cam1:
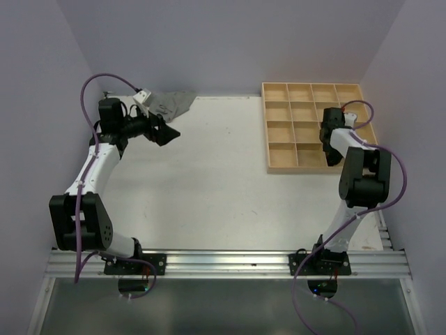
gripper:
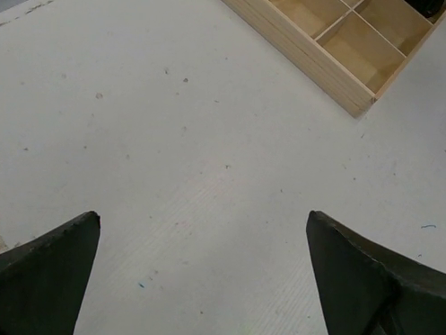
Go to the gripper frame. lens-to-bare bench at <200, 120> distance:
42 cm.
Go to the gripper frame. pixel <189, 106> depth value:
43 cm.
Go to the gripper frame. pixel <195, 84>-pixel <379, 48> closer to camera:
Pixel <195, 84>.
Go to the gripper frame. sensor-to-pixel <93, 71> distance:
41 cm.
